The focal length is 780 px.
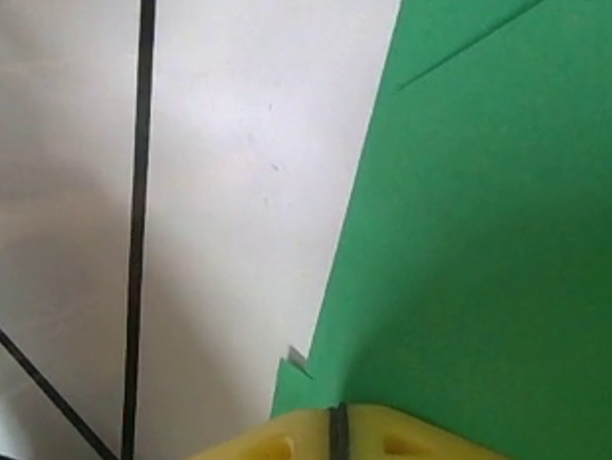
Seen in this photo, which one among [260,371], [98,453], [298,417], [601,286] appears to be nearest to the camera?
[601,286]

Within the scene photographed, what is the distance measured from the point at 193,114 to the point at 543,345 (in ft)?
0.194

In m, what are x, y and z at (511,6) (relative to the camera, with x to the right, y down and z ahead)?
(0.018, -0.020, 0.067)

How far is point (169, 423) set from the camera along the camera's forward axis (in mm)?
133

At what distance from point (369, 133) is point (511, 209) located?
1.9 centimetres

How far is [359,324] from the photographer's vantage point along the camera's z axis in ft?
0.301

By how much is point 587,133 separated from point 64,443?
13.8 cm

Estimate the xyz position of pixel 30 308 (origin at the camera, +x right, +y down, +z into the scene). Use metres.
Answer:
(-0.058, 0.016, 0.167)

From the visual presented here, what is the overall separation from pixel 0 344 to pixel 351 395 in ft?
0.385

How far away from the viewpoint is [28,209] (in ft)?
0.517

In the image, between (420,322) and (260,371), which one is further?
(260,371)

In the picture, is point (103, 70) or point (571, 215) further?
point (103, 70)

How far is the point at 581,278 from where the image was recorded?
69mm

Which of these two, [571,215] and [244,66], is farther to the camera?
[244,66]

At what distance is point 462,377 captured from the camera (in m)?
0.082

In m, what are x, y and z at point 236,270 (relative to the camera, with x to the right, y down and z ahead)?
(-0.010, 0.005, 0.110)

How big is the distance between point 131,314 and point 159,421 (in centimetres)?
1.9

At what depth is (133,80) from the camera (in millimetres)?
119

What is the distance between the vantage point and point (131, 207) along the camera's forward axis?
0.128 m

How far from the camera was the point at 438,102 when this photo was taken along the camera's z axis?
7.5 centimetres

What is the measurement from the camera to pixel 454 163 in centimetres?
7.6

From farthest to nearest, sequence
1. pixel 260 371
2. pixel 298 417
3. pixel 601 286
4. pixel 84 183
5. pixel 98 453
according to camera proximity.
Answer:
pixel 98 453 → pixel 84 183 → pixel 260 371 → pixel 298 417 → pixel 601 286
